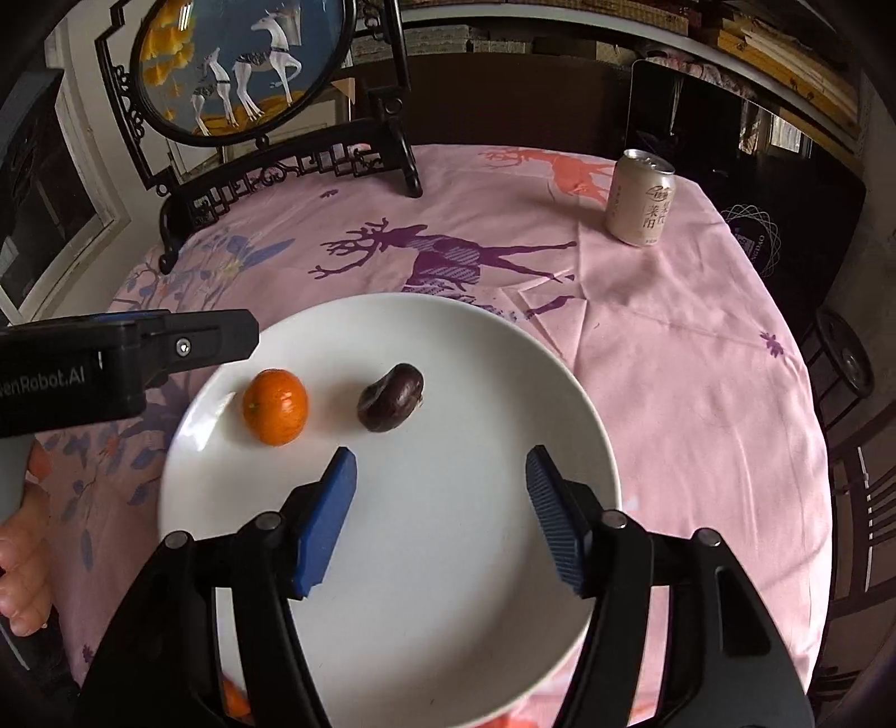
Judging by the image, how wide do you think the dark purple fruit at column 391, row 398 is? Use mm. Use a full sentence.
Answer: A gripper closing on the dark purple fruit at column 391, row 398 needs an opening of about 26 millimetres.
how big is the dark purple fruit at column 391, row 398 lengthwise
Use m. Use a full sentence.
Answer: At full length, the dark purple fruit at column 391, row 398 measures close to 0.043 metres.
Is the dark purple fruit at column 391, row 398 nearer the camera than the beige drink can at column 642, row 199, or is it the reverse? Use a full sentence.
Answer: When the dark purple fruit at column 391, row 398 and the beige drink can at column 642, row 199 are compared by distance to the camera, the closer is the dark purple fruit.
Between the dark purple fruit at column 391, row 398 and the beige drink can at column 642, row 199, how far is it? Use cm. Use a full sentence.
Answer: As the crow flies, the beige drink can at column 642, row 199 to the dark purple fruit at column 391, row 398 is 28.0 centimetres.
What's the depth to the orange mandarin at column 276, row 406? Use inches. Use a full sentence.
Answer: The estimated depth of the orange mandarin at column 276, row 406 from the camera is 6.8 inches.
